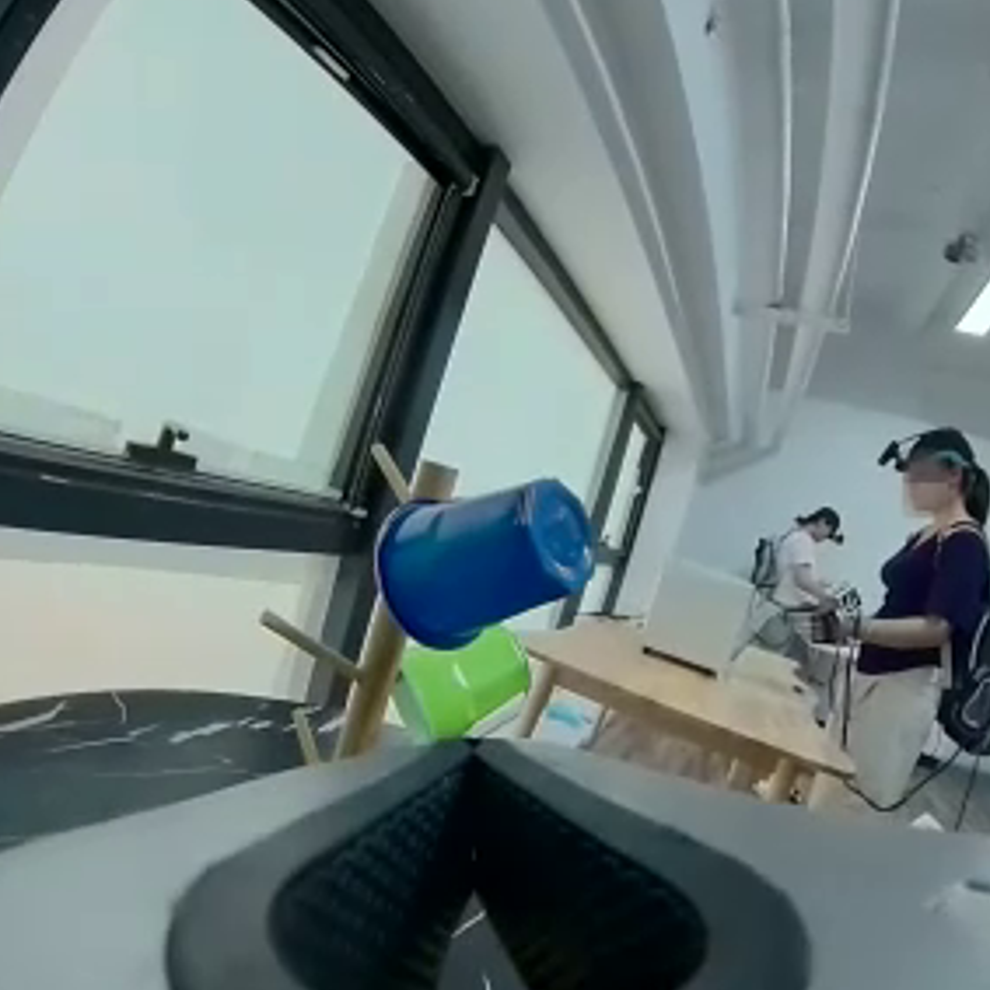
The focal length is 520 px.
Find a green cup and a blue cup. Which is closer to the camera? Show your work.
Green cup: at (446, 694), depth ≈ 28.7 cm
Blue cup: at (460, 568), depth ≈ 21.0 cm
Compare the depths: 21.0 < 28.7
Answer: blue cup
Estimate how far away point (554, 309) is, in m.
1.76
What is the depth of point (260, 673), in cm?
100.7
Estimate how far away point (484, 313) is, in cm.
138.9
